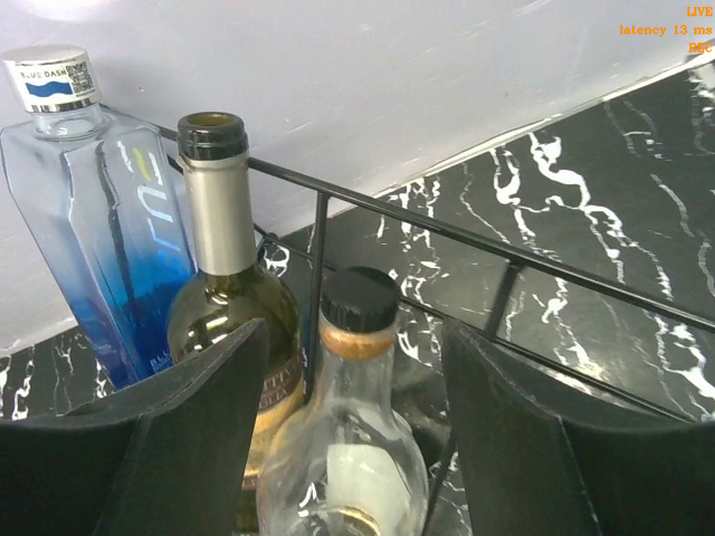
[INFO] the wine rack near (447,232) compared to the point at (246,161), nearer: the wine rack near (447,232)
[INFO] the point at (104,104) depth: 25.9 cm
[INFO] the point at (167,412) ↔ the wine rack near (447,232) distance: 11.8 cm
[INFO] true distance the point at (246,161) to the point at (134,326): 13.4 cm
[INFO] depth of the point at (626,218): 32.7 cm
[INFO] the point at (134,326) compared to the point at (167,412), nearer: the point at (167,412)
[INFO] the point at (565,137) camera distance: 35.7 cm
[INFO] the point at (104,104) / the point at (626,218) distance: 36.5 cm
